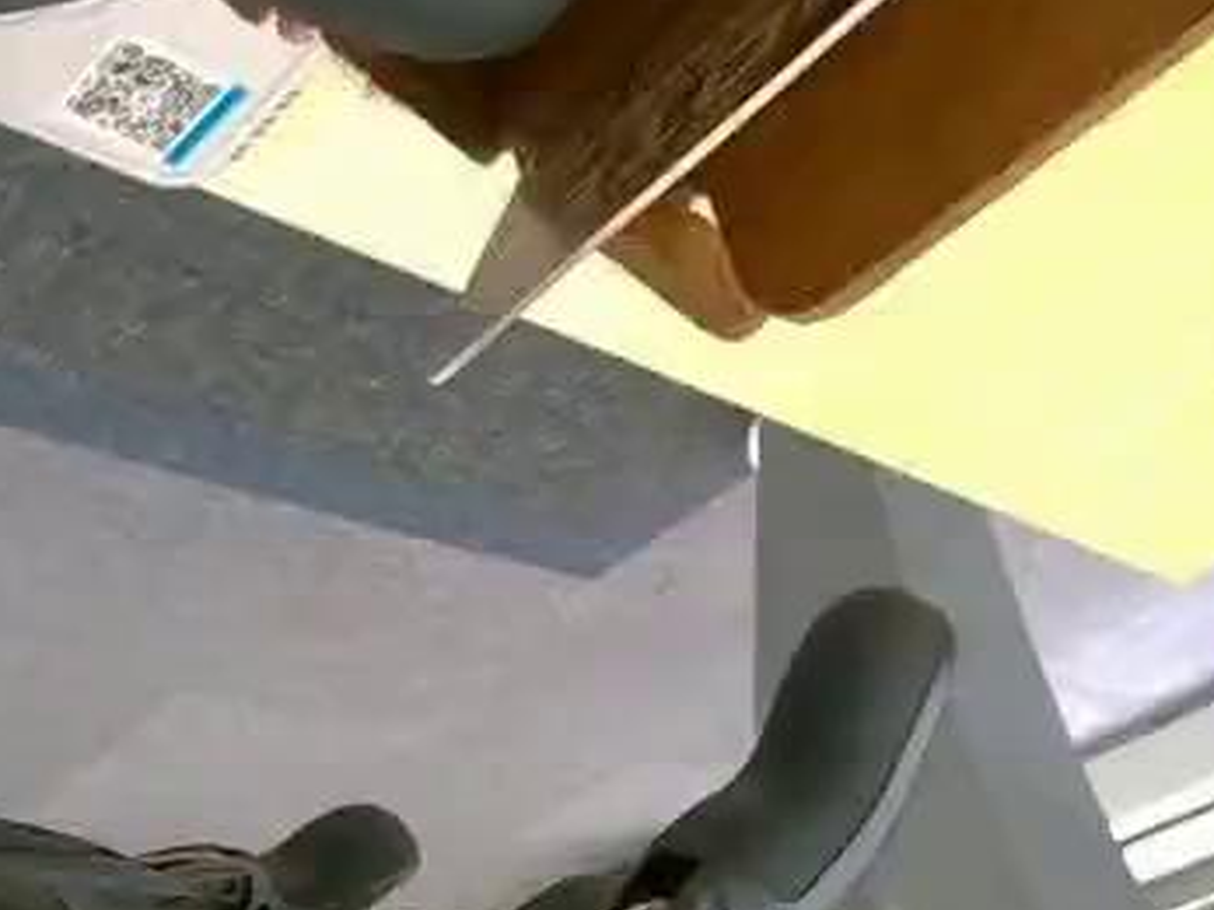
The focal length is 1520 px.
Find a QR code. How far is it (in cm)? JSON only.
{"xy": [138, 96], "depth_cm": 25.7}
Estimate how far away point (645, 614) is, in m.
2.347
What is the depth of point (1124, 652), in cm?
271.3
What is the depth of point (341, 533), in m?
1.950
